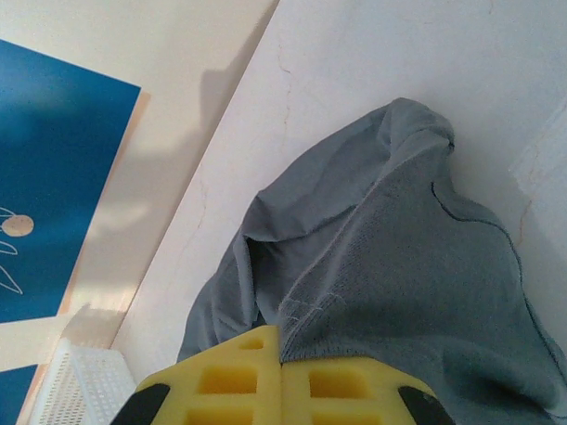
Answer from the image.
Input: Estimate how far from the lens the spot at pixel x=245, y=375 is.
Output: 2.8 inches
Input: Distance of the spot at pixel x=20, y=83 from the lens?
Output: 14.9 inches
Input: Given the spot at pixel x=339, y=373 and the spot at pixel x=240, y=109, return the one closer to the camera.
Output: the spot at pixel x=339, y=373
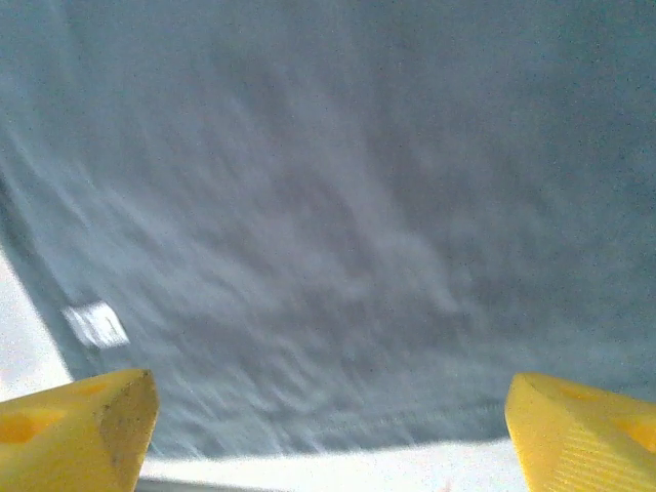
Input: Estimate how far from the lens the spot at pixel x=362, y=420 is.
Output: 9.0 inches
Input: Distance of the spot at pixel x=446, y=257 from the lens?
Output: 7.2 inches
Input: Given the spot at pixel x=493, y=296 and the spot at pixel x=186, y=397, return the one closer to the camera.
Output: the spot at pixel x=493, y=296
